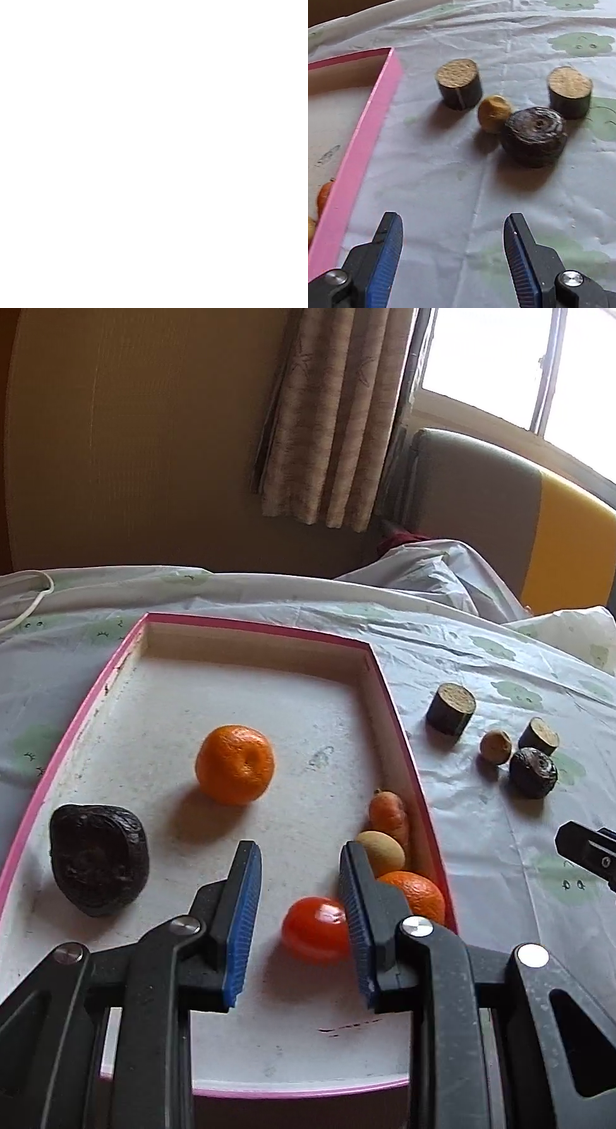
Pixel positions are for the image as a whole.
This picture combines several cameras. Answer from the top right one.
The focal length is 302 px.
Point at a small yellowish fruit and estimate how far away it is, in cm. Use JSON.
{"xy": [493, 113], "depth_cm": 20.2}
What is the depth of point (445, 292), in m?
0.15
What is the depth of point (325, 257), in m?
0.16
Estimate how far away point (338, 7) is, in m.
1.35
